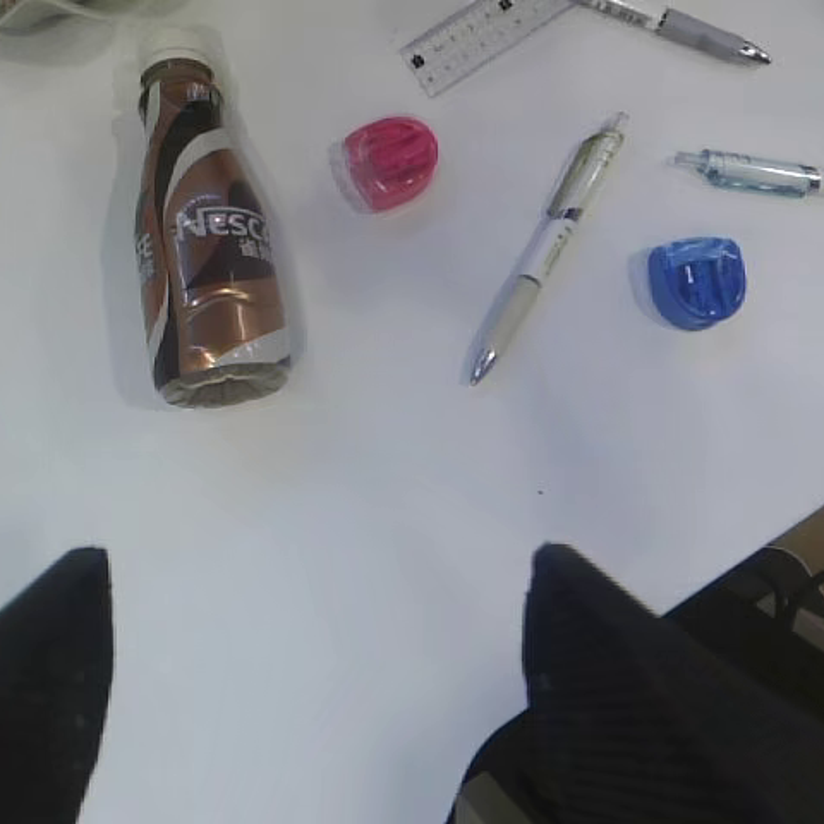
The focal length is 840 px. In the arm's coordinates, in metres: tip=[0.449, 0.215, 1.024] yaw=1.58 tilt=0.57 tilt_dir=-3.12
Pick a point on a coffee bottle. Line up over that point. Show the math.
Coffee bottle: at (213, 313)
Going straight down, the gripper lands at: (313, 575)
Error right in the image ≈ -0.041 m
Error up in the image ≈ 0.100 m
Image right, in the arm's axes = (cos(yaw), sin(yaw)) = (cos(1.58), sin(1.58)) = (-0.009, 1.000)
Image up, in the arm's axes = (-sin(yaw), cos(yaw)) = (-1.000, -0.009)
Move = error right · image right + error up · image up = -0.041 · (-0.009, 1.000) + 0.100 · (-1.000, -0.009) = (-0.100, -0.042) m
Target = tip + move = (0.449, 0.215) + (-0.100, -0.042) = (0.349, 0.173) m
Length of the move = √((-0.100)² + (-0.042)²) = 0.108 m
Lined up to begin with (within 0.02 m)? 0.108 ≥ 0.02, so no
